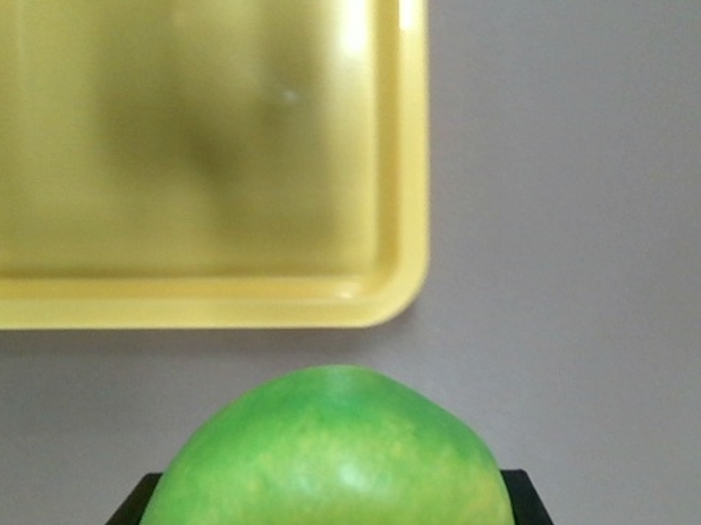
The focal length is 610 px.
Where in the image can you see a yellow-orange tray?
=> (152, 299)
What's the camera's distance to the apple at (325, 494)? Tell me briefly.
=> Approximately 108 millimeters.
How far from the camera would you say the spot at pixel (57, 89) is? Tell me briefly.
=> Close to 333 millimeters.
